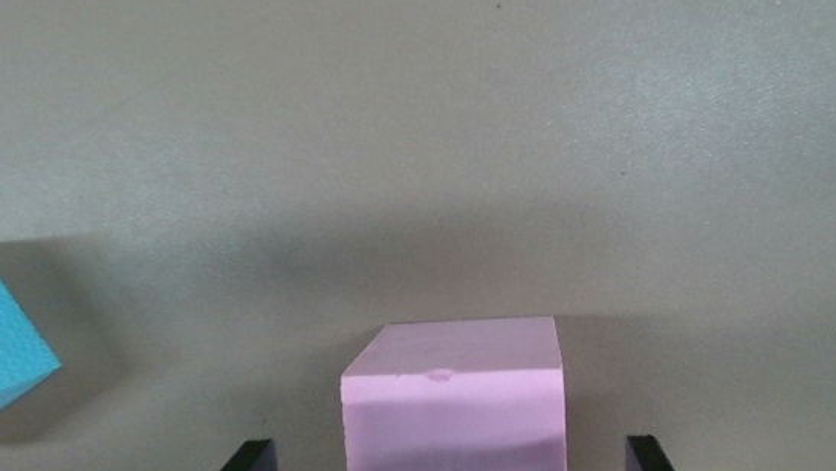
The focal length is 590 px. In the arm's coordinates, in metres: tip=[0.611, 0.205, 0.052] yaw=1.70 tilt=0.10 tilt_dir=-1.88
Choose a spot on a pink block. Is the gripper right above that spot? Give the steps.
Pink block: pixel (453, 442)
Spot straight below the gripper: (453, 445)
Offset right in the picture ≈ 0.000 m
Offset up in the picture ≈ 0.001 m
Picture right, in the arm's axes = (cos(yaw), sin(yaw)) = (cos(1.70), sin(1.70)) = (-0.129, 0.992)
Picture up, in the arm's axes = (-sin(yaw), cos(yaw)) = (-0.992, -0.129)
Move = offset right · picture right + offset up · picture up = 0.000 · (-0.129, 0.992) + 0.001 · (-0.992, -0.129) = (-0.001, 0.000) m
Target = tip + move = (0.611, 0.205) + (-0.001, 0.000) = (0.610, 0.205) m
Length of the move = √((-0.001)² + 0.000²) = 0.001 m
Lined up (within 0.02 m)? 0.001 < 0.02, so yes
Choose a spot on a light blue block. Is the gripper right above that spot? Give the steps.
Light blue block: pixel (23, 349)
Spot straight below the gripper: (453, 445)
Offset right in the picture ≈ -0.172 m
Offset up in the picture ≈ 0.012 m
Picture right, in the arm's axes = (cos(yaw), sin(yaw)) = (cos(1.70), sin(1.70)) = (-0.129, 0.992)
Picture up, in the arm's axes = (-sin(yaw), cos(yaw)) = (-0.992, -0.129)
Move = offset right · picture right + offset up · picture up = -0.172 · (-0.129, 0.992) + 0.012 · (-0.992, -0.129) = (0.010, -0.172) m
Target = tip + move = (0.611, 0.205) + (0.010, -0.172) = (0.621, 0.033) m
Length of the move = √(0.010² + (-0.172)²) = 0.172 m
Lined up (within 0.02 m)? 0.172 ≥ 0.02, so no
